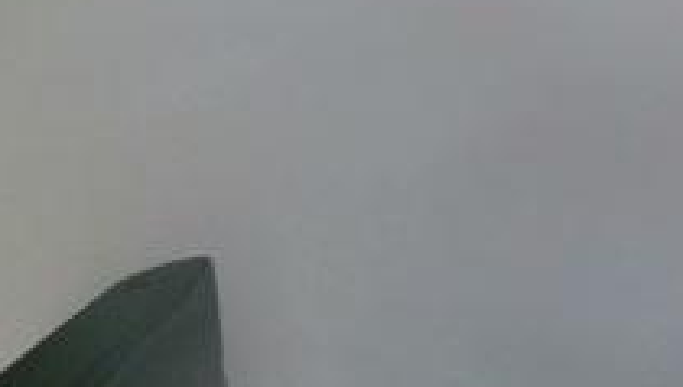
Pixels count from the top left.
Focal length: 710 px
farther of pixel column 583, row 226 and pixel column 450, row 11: Pixel column 450, row 11
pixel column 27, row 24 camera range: 354 millimeters
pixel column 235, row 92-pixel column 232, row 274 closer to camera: Pixel column 232, row 274
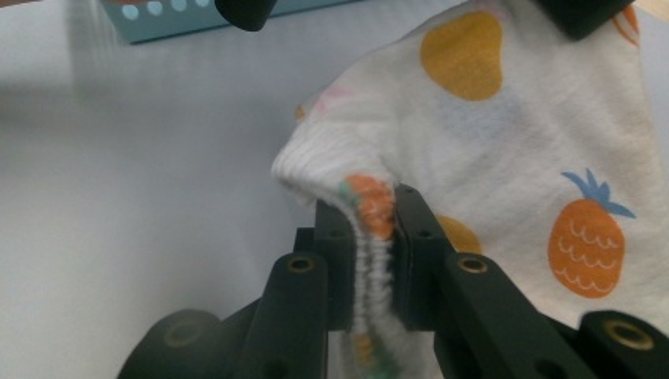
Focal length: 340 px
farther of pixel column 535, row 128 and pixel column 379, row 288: Pixel column 535, row 128
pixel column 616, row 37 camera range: 106 millimeters
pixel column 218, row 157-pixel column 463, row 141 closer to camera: Pixel column 463, row 141
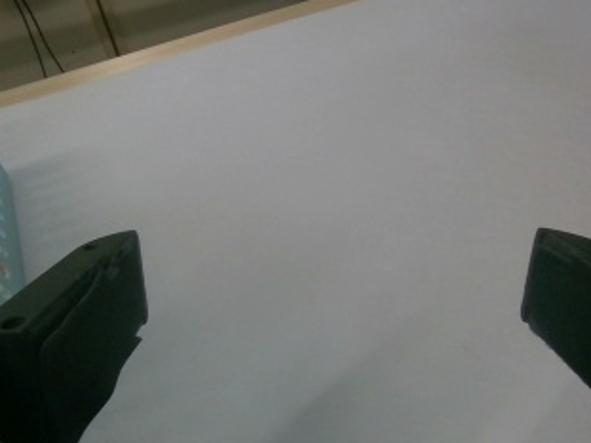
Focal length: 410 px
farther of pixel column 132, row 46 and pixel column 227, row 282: Pixel column 132, row 46
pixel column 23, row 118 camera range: 327 millimeters
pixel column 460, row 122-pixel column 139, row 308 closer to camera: Pixel column 139, row 308
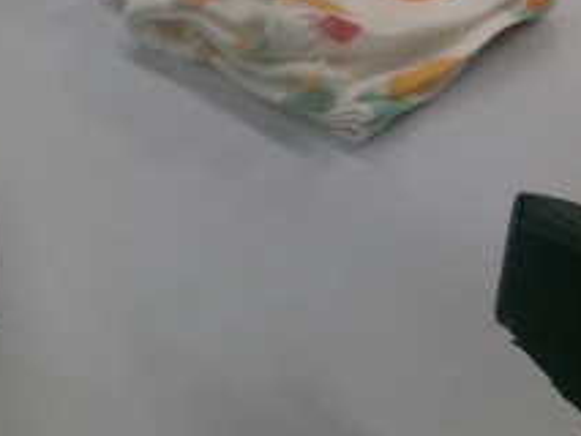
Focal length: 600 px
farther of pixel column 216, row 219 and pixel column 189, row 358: Pixel column 216, row 219
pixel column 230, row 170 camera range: 196 millimeters
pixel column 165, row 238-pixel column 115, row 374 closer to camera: Pixel column 115, row 374
